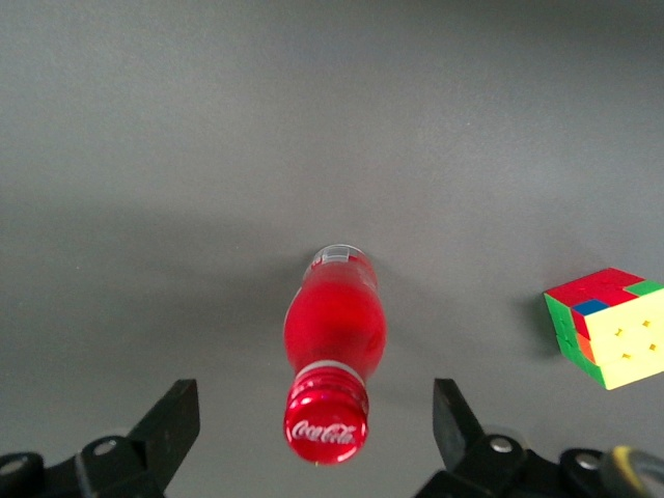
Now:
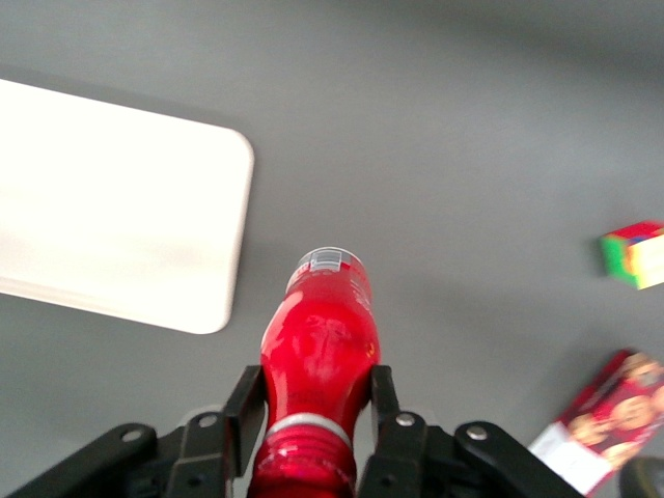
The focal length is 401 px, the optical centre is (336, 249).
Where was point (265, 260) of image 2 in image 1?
[9, 344]
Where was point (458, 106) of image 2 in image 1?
[285, 89]
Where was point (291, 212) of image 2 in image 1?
[39, 267]
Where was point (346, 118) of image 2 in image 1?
[105, 116]
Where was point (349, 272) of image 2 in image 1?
moved
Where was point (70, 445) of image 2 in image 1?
out of view
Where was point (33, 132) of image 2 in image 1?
out of view
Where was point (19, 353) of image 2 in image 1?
out of view
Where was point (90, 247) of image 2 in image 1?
out of view
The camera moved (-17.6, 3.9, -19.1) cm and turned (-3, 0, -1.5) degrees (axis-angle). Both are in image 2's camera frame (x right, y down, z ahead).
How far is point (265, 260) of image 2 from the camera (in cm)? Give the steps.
Same point in image 1: (9, 344)
Lens distortion: small
Without the rotation = (9, 344) rotated by (3, 0, 1.5) degrees = (10, 314)
Parallax in x = 10 − 265 = -255 px
Pixels from centre = 10 − 336 = -326 px
Depth = (focal length × move right − pixels from centre × move ahead) ÷ parallax = (401 × (-17.6) − (-326) × (-19.1)) ÷ (-255) = (-7057.6 − 6226.6) ÷ (-255) = -13284.2 ÷ (-255) = 52.1 cm
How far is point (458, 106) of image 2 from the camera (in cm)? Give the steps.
Same point in image 1: (285, 89)
Lens distortion: small
Without the rotation = (285, 89) rotated by (3, 0, 1.5) degrees = (288, 63)
Parallax in x = 288 − 458 = -170 px
Pixels from centre = 288 − 336 = -48 px
Depth = (focal length × move right − pixels from centre × move ahead) ÷ parallax = (401 × (-17.6) − (-48) × (-19.1)) ÷ (-170) = (-7057.6 − 916.8) ÷ (-170) = -7974.4 ÷ (-170) = 46.9 cm
